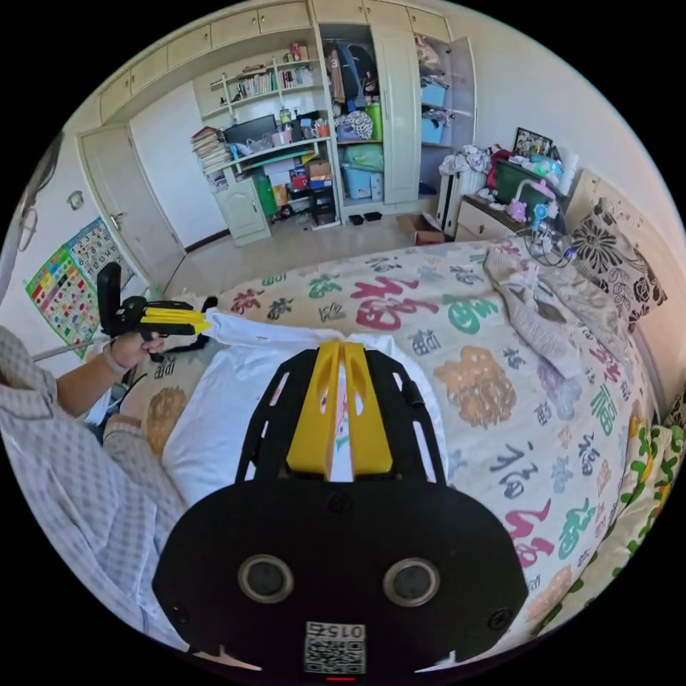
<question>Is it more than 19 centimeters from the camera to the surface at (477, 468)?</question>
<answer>yes</answer>
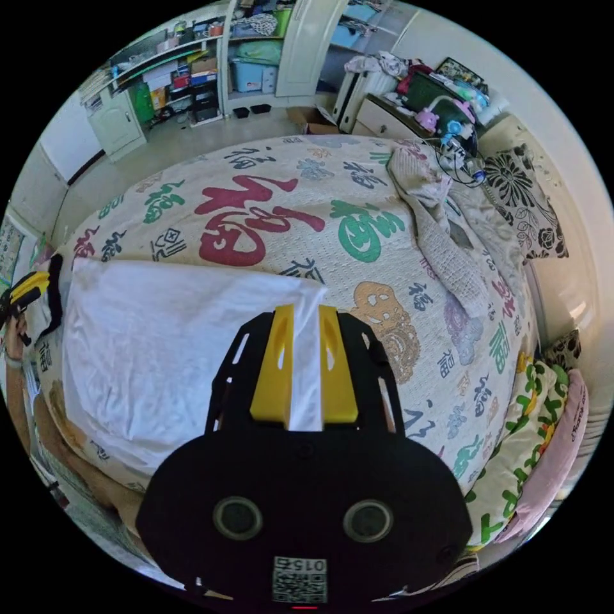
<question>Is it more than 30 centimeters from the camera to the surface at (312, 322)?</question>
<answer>no</answer>
